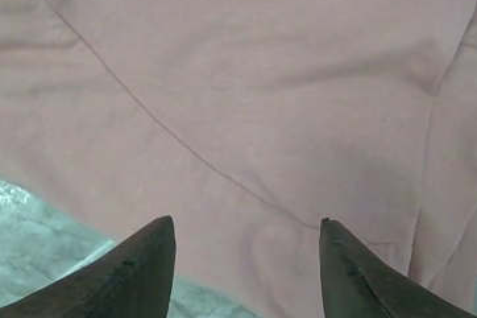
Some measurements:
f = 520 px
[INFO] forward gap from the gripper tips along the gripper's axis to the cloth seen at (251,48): 13.5 centimeters
